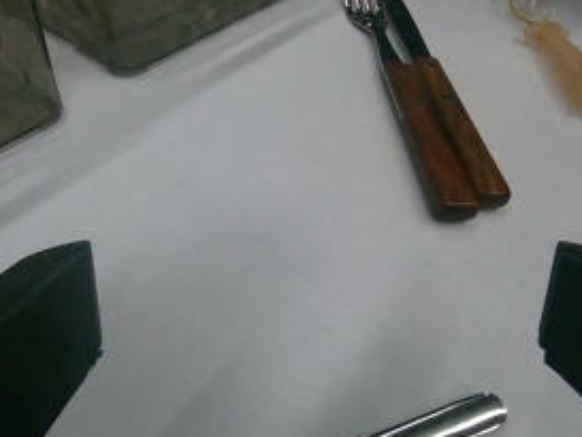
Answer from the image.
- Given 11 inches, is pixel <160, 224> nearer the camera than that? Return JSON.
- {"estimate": true}
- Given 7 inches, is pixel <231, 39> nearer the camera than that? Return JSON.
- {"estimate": false}
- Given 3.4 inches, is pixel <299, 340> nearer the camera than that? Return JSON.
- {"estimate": false}
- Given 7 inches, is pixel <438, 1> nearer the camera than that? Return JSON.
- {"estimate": false}
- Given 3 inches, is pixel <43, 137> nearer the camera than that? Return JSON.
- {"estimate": false}
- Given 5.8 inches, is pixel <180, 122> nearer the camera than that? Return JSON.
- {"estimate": false}
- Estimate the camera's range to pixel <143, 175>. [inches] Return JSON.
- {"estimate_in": 6.8}
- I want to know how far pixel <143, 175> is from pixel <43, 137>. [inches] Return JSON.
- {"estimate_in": 1.8}
